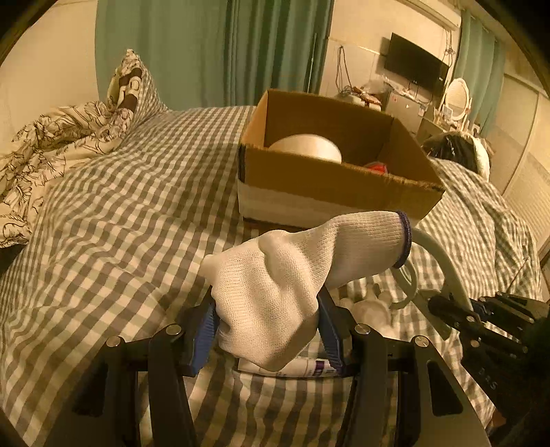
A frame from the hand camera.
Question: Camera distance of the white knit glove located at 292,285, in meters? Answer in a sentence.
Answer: The white knit glove located at 292,285 lies at roughly 0.098 m from the camera.

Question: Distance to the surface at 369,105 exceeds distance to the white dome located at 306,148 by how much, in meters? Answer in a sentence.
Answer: The distance from the camera to the surface at 369,105 minus the distance to the white dome located at 306,148 comes out to 1.138 m.

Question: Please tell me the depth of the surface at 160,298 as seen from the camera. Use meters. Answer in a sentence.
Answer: As far as I can tell, the surface at 160,298 is 0.151 m from the camera.

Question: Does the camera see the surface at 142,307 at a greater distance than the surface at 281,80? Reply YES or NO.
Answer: NO.

